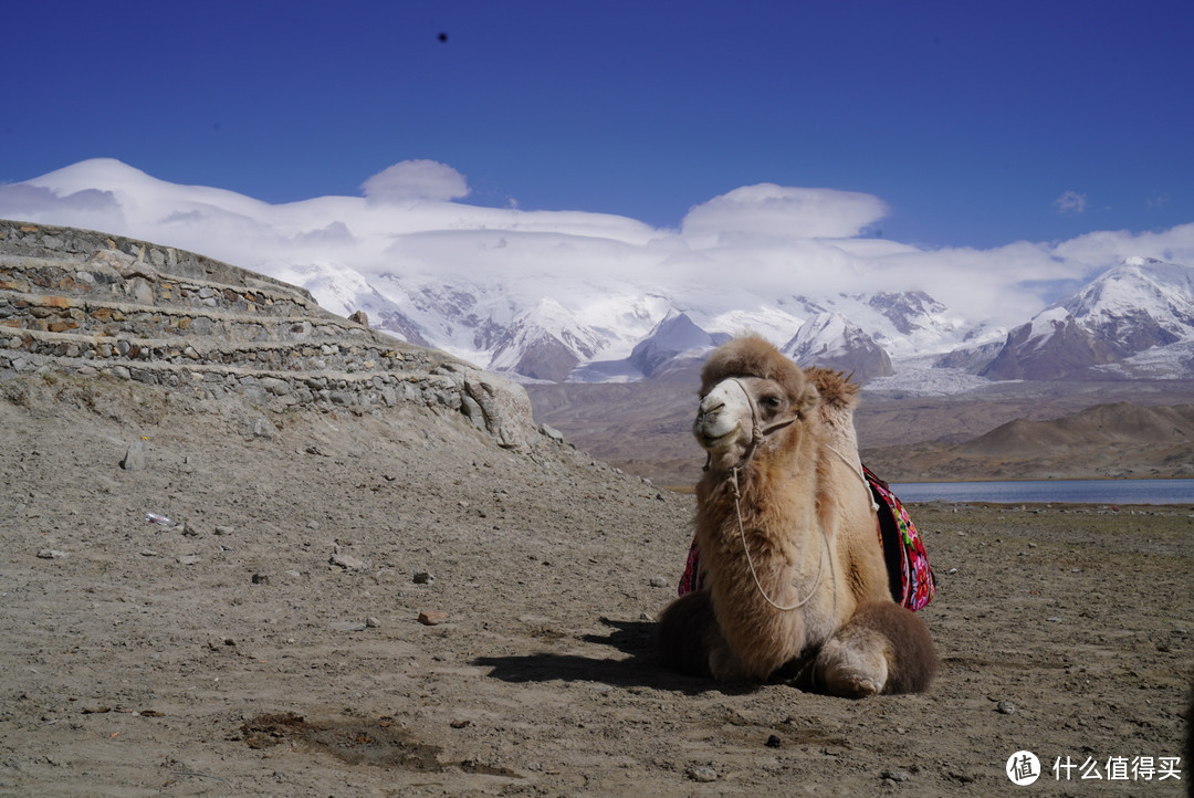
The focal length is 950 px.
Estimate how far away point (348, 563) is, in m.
8.766
